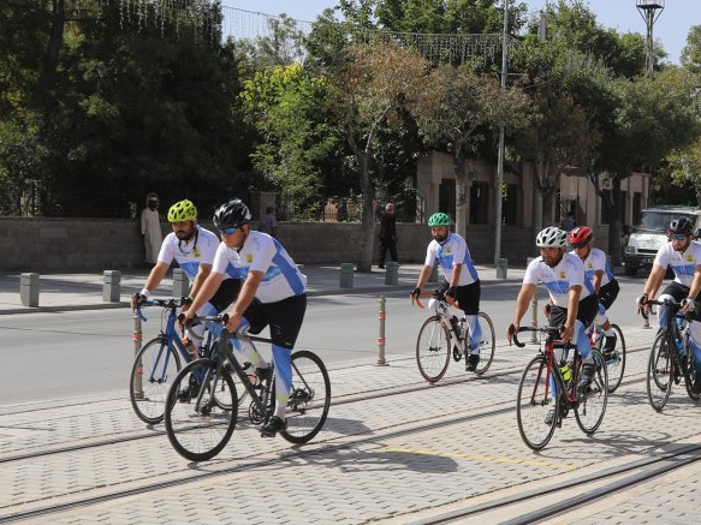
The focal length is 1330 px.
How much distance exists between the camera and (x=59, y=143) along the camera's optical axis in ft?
112

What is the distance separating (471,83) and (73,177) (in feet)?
34.7

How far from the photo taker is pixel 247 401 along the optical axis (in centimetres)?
974

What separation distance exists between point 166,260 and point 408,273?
26247mm

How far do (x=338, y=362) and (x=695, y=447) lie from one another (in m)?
6.48

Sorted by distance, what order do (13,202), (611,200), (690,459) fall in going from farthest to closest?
(611,200) → (13,202) → (690,459)

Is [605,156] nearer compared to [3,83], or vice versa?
[3,83]

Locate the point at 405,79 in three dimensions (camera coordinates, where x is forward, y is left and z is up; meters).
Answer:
(32.75, -1.36, 4.50)

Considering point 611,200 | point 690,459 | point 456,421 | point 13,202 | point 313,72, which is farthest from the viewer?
point 611,200

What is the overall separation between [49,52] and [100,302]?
39.4 feet

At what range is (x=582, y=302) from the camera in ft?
33.2

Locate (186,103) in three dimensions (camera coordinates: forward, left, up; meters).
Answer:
(35.68, 4.26, 4.18)

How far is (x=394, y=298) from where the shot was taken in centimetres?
2804

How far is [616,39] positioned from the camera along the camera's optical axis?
5541 centimetres

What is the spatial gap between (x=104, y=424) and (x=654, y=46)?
169ft

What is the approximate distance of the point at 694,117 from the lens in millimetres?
47207

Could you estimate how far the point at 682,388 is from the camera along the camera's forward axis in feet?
43.6

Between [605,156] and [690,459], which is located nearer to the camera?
[690,459]

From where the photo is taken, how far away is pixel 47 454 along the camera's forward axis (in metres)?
9.37

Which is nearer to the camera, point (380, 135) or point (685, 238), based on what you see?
point (685, 238)

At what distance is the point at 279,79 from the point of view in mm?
62651

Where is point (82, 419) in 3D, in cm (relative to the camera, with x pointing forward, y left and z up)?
(1092, 212, -125)

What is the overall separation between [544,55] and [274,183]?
9877 mm
